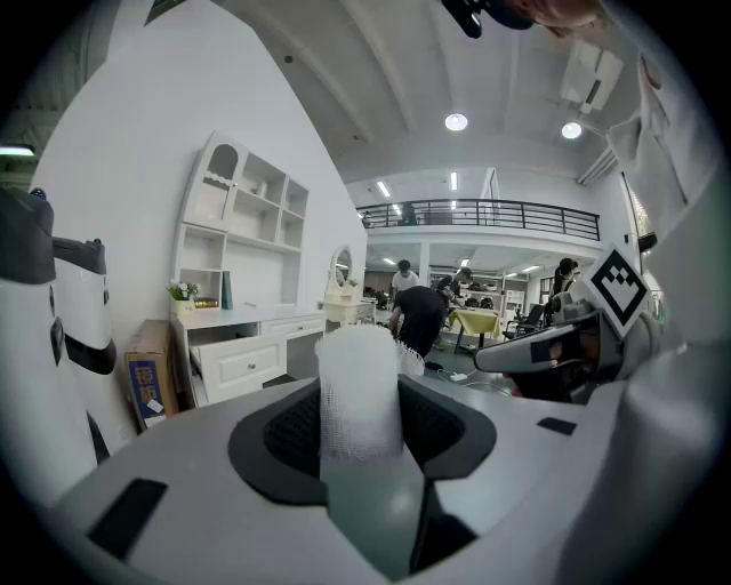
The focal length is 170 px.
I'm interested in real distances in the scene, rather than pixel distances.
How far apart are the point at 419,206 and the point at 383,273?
2497 mm

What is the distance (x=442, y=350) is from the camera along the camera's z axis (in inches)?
116.96

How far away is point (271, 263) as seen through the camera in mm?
1529

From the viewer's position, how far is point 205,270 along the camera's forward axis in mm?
821

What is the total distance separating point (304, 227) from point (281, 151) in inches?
34.65

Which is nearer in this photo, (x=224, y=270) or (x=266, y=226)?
(x=224, y=270)

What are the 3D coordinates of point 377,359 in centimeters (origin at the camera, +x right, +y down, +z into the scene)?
(0.8, 3.5, 8.7)

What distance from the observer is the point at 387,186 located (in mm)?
5338

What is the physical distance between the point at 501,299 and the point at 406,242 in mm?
3109

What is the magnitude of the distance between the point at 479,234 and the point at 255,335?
17.510 feet

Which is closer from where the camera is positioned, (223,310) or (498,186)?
(223,310)

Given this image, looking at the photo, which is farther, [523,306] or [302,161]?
[523,306]

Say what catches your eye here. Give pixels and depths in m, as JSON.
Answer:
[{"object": "desk drawer", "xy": [234, 358], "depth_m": 0.531}, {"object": "small white gauze roll", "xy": [358, 395], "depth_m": 0.080}]

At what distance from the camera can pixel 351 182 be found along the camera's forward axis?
5245 mm

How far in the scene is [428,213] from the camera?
15.426ft

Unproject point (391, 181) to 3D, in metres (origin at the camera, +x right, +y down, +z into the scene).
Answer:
(0.952, -3.788, 5.154)

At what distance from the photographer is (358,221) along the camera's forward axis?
117.75 inches

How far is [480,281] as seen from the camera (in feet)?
14.047
